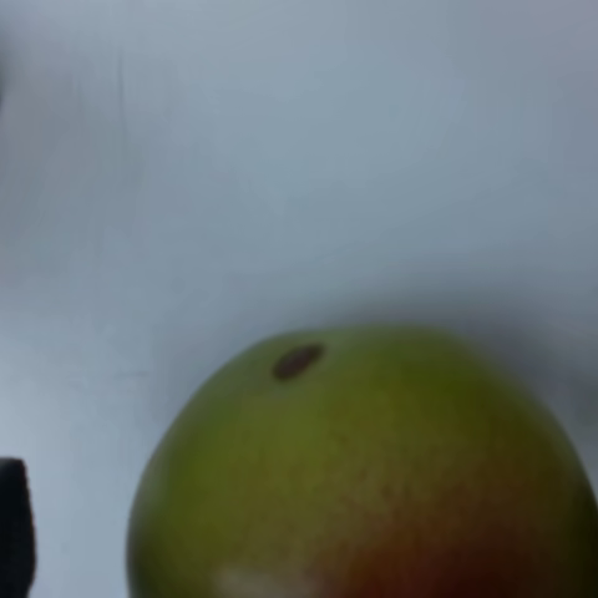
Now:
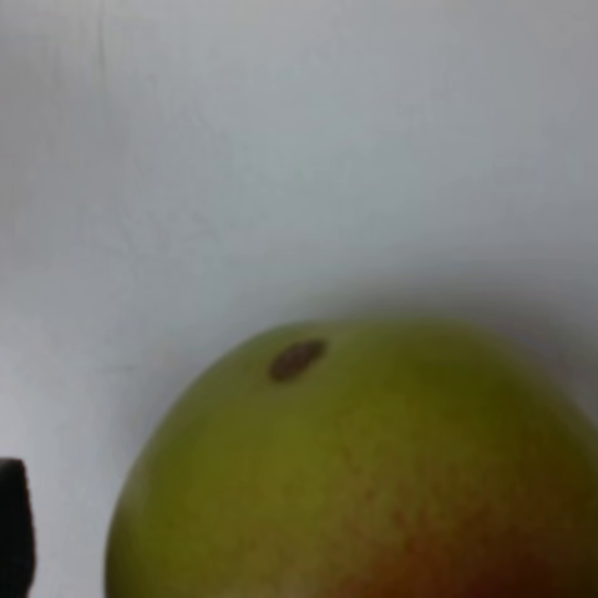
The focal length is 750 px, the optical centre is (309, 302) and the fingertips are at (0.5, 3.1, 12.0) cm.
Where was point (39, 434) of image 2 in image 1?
[53, 435]
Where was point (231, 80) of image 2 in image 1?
[239, 110]
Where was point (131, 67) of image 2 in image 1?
[148, 100]
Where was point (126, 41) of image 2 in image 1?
[144, 77]
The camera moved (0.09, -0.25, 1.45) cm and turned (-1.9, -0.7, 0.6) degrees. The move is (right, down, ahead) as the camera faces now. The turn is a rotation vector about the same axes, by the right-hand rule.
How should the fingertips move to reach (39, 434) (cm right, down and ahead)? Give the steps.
Match in image 1: (53, 435)
Lens distortion: small
Without the rotation = (53, 435) rotated by (1.9, 0.7, -0.6) degrees = (66, 412)
Shift in x = 66 − 39 = 27 px
Pixels from centre = 66 − 309 = -243 px
Depth = (focal length × move right − pixels from centre × move ahead) ÷ shift = (750 × 0.09 − (-243) × 1.45) ÷ 27 = (67.5 − (-352.35)) ÷ 27 = 419.85 ÷ 27 = 15.6 cm
Right of the camera = (x − centre x) × depth ÷ focal length = (39 − 309) × 15.6 ÷ 750 = -5.6 cm
Down from the camera = (y − centre y) × depth ÷ focal length = (434 − 302) × 15.6 ÷ 750 = 2.7 cm
Offset = (right, down, depth) − fingertips = (-5.6, 2.7, 15.6) − (0.5, 3.1, 12.0) = (-6.1, -0.4, 3.6) cm
Between the fingers? no
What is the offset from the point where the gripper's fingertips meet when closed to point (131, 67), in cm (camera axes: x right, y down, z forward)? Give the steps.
Match in image 1: (148, 100)
Lens distortion: small
Without the rotation = (148, 100) rotated by (1.9, 0.7, -0.6) degrees = (154, 75)
Shift in x = 154 − 131 = 23 px
Pixels from centre = 154 − 309 = -155 px
Depth = (focal length × move right − pixels from centre × move ahead) ÷ shift = (750 × 0.09 − (-155) × 1.45) ÷ 23 = (67.5 − (-224.75)) ÷ 23 = 292.25 ÷ 23 = 12.7 cm
Right of the camera = (x − centre x) × depth ÷ focal length = (131 − 309) × 12.7 ÷ 750 = -3.0 cm
Down from the camera = (y − centre y) × depth ÷ focal length = (67 − 302) × 12.7 ÷ 750 = -4.0 cm
Offset = (right, down, depth) − fingertips = (-3.0, -4.0, 12.7) − (0.5, 3.1, 12.0) = (-3.5, -7.1, 0.7) cm
Between the fingers? no
